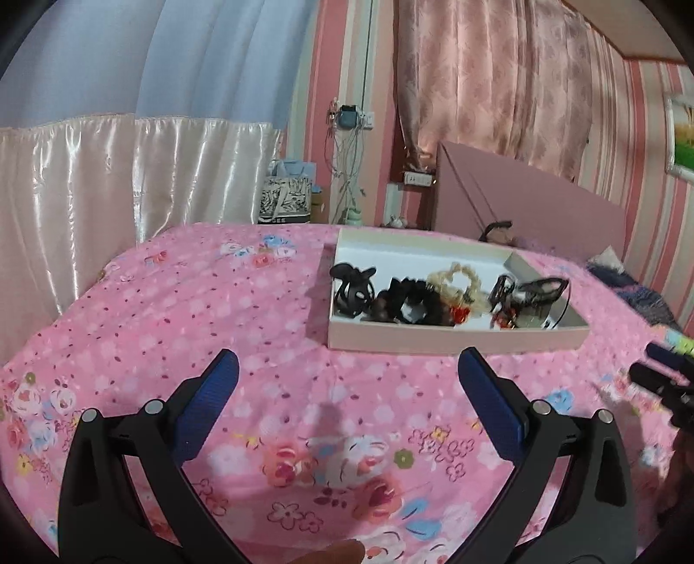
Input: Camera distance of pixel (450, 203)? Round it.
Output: approximately 49 in
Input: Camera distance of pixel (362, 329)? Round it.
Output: approximately 9 in
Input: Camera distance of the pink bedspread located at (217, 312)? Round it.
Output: approximately 10 in
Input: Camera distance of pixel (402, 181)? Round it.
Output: approximately 52 in
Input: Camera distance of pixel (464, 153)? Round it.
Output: approximately 46 in
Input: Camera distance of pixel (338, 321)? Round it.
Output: approximately 9 in
